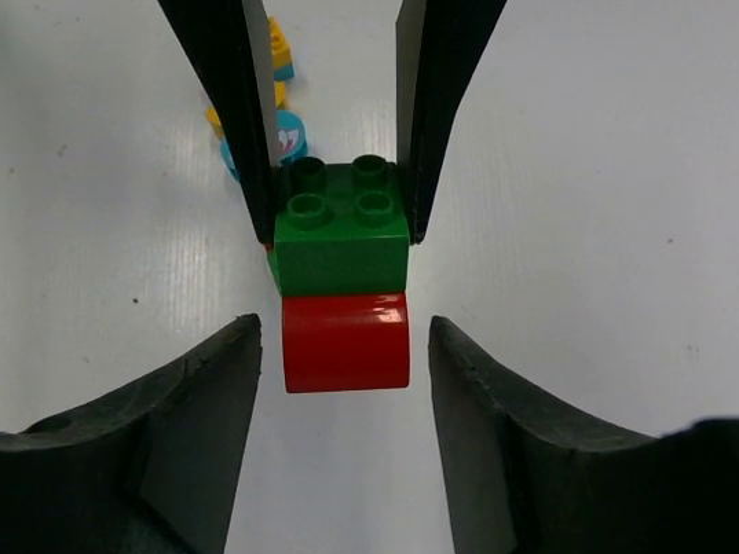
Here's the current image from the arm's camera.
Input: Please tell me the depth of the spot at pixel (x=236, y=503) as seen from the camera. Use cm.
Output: I'd say 37.0cm.
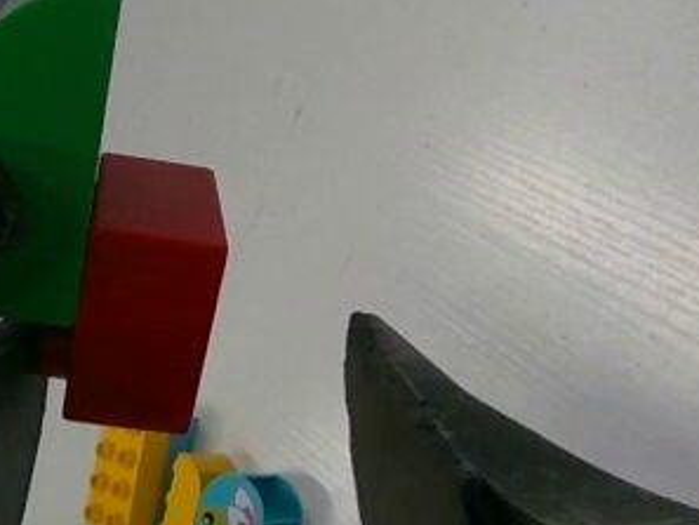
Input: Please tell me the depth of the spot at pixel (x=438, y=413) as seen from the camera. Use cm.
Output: I'd say 10.3cm.
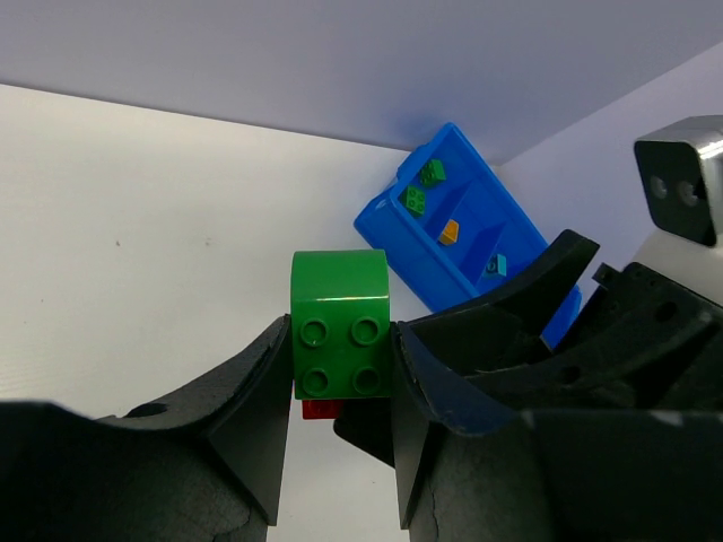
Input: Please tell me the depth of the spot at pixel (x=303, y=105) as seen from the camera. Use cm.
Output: I'd say 51.1cm.
